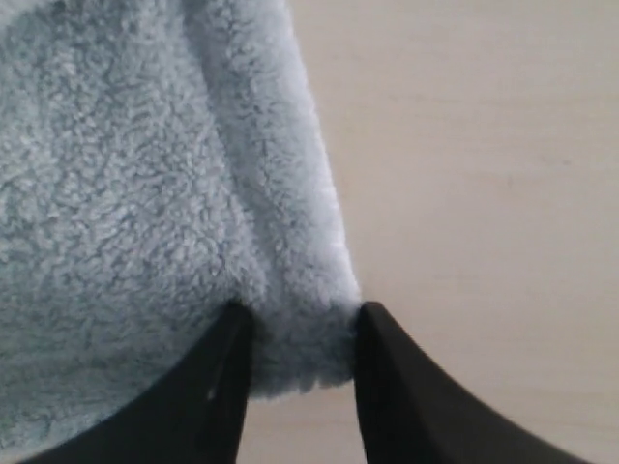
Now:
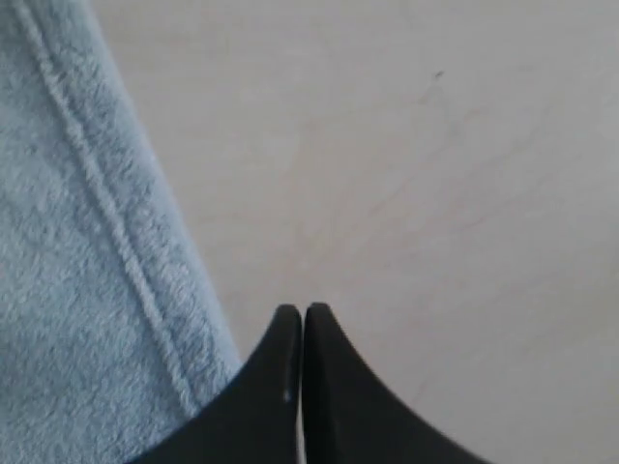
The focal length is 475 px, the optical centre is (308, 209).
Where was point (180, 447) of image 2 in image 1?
on the gripper
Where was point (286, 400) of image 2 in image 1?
on the gripper
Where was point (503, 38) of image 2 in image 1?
out of view
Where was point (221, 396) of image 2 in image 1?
on the gripper
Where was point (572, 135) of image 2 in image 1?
out of view
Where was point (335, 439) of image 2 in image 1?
on the gripper
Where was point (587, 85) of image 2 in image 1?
out of view
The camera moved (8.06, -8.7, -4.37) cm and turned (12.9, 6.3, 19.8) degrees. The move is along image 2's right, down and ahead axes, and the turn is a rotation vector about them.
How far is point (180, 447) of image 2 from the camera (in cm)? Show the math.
Same point in image 1: it moves with the camera, so can't triangulate
Estimated depth: about 6.1 cm
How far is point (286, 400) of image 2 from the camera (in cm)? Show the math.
Same point in image 1: it moves with the camera, so can't triangulate
Estimated depth: about 7.5 cm
